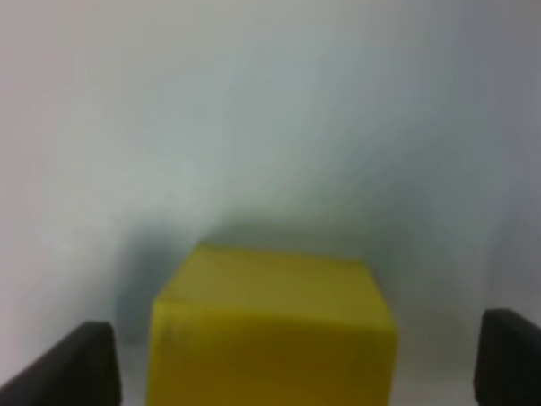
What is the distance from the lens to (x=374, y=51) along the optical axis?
0.120 meters

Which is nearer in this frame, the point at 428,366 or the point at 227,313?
the point at 227,313

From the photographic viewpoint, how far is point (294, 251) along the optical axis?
126 millimetres

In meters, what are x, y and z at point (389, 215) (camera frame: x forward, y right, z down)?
(0.124, 0.027, 0.003)

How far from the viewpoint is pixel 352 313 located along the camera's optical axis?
96 millimetres

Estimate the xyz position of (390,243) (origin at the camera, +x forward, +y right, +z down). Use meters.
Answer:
(0.125, 0.028, 0.009)

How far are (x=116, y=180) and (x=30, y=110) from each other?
0.93 inches

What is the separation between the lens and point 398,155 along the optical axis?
123mm

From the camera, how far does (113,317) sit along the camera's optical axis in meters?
0.128

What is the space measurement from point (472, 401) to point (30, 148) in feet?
0.386

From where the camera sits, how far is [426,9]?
11.9 cm

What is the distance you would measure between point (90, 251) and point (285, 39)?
0.213 ft

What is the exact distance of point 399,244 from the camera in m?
0.125

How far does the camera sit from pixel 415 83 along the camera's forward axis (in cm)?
12.1

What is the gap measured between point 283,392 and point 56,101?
0.258ft

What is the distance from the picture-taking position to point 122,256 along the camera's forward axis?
12.6cm

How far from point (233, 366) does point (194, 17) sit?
0.241ft

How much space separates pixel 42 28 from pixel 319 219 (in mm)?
74

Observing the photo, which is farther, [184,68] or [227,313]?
[184,68]

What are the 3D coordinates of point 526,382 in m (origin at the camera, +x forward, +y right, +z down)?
(0.099, 0.046, 0.032)
